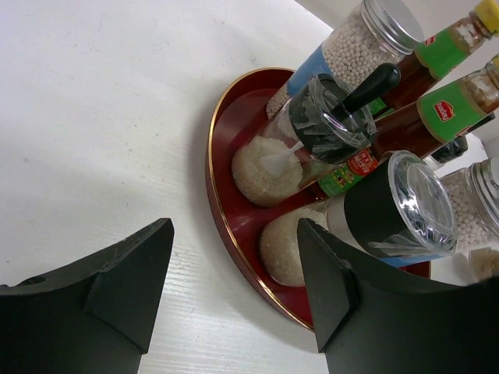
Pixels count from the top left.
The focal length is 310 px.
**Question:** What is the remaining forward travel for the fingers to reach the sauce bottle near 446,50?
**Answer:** 19.2 cm

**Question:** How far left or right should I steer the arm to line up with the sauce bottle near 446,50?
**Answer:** Right 19.0 cm

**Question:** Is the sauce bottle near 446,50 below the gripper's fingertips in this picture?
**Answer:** No

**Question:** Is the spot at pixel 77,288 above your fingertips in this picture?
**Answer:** No

